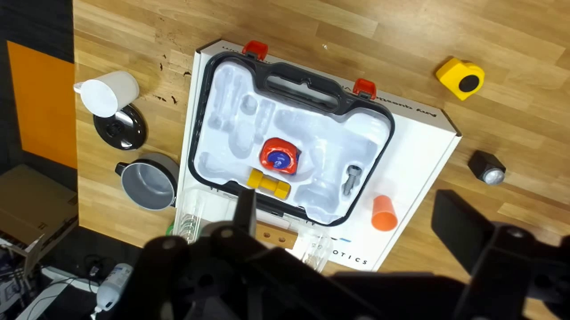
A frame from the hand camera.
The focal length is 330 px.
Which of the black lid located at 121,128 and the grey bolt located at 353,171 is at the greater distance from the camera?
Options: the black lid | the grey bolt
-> the black lid
